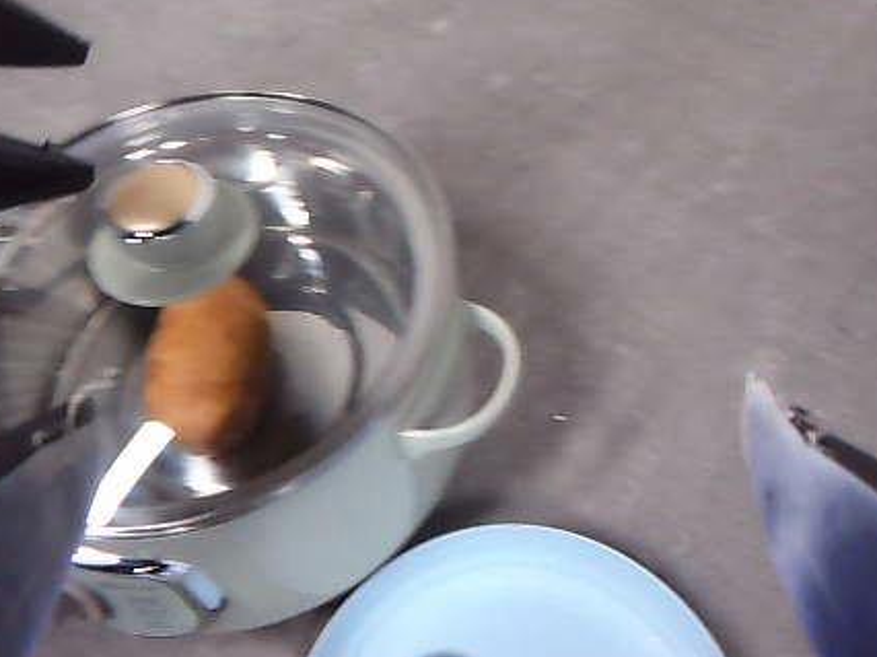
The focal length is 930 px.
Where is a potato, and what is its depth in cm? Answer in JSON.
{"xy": [204, 359], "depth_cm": 43.4}
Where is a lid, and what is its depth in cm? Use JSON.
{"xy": [342, 250], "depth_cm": 51.8}
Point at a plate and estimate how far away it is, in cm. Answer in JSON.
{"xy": [544, 610], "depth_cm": 8.1}
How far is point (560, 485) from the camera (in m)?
0.49
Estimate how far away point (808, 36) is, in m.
0.68
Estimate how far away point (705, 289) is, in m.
0.55
